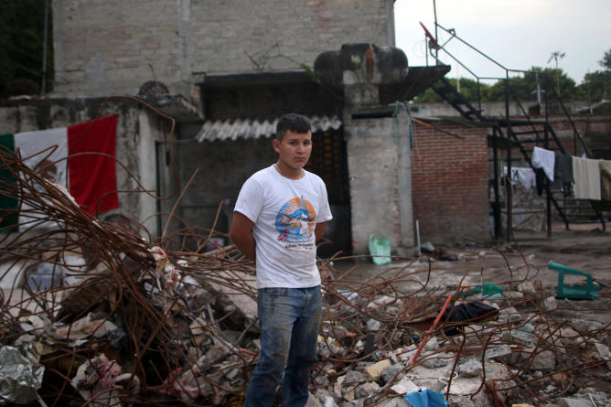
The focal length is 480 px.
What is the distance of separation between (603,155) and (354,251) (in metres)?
16.2

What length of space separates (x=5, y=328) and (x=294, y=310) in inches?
92.7

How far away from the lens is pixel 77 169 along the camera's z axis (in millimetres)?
7538

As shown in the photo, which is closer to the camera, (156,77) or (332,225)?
(332,225)

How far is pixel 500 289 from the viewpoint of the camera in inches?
190

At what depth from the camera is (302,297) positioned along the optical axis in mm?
2321

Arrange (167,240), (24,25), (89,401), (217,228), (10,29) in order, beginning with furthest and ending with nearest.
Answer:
1. (24,25)
2. (10,29)
3. (217,228)
4. (167,240)
5. (89,401)

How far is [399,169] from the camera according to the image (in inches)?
326

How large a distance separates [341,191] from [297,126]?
7.34 m

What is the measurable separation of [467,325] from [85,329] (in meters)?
2.77

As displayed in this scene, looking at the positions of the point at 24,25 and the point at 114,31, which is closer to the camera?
the point at 114,31

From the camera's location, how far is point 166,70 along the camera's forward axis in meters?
11.5

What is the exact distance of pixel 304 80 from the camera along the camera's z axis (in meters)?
10.4

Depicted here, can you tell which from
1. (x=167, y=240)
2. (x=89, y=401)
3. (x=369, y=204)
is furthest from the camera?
(x=369, y=204)

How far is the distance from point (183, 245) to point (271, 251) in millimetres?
1649

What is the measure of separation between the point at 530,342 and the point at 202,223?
841cm

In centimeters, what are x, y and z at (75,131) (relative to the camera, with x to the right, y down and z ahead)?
(-366, -115, 761)

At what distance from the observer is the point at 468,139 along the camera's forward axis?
11512 millimetres

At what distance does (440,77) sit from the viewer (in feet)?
30.0

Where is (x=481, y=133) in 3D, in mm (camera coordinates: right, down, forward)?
(4210, -1690, 11588)

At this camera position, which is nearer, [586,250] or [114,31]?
[586,250]

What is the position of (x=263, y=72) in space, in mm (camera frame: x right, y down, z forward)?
(-909, -2838, 10425)

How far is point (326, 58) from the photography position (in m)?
8.37
